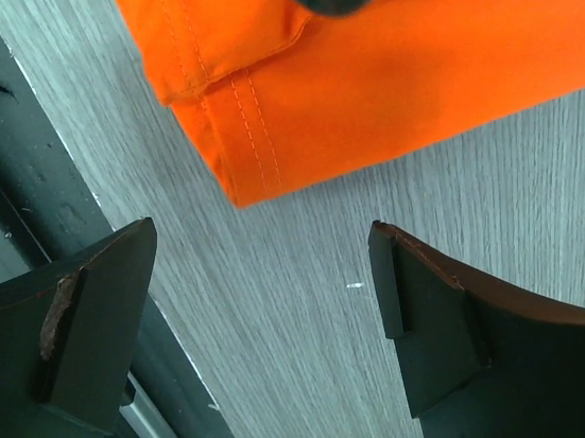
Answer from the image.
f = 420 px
Prompt: Which direction, left or right, aligns the end effector with the orange cloth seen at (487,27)? Answer in JSON.
Response: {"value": "right"}

Prompt: how far in front of the tool tip is the orange cloth, along the approach
I need it in inches. Round it. Answer in JSON.
Response: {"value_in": 2}

